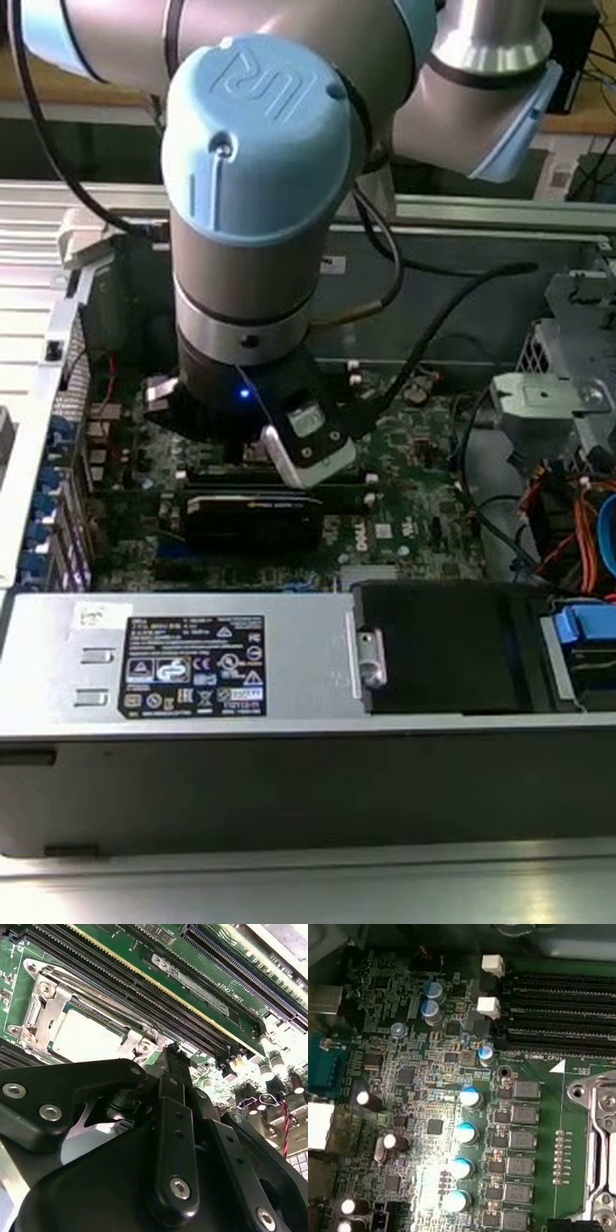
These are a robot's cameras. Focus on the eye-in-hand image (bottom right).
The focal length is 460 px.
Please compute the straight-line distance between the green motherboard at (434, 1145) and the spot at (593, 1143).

approximately 6.5cm

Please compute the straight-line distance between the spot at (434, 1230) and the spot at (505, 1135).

approximately 4.6cm

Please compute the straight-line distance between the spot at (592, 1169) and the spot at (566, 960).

approximately 9.5cm

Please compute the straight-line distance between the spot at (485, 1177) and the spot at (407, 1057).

approximately 6.3cm

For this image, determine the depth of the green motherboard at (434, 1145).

approximately 19.8cm

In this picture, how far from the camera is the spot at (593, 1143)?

approximately 18.1cm

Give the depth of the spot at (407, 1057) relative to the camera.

approximately 21.0cm

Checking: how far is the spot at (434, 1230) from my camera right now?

approximately 18.9cm

